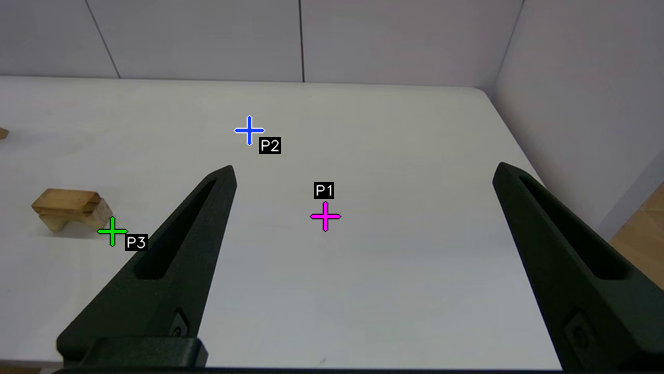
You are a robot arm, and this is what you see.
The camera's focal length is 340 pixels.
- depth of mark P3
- Looks like 39 centimeters.
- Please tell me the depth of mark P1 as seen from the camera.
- 41 centimeters.
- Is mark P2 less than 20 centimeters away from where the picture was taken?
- Nope
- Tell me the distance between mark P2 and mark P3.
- roughly 25 centimeters
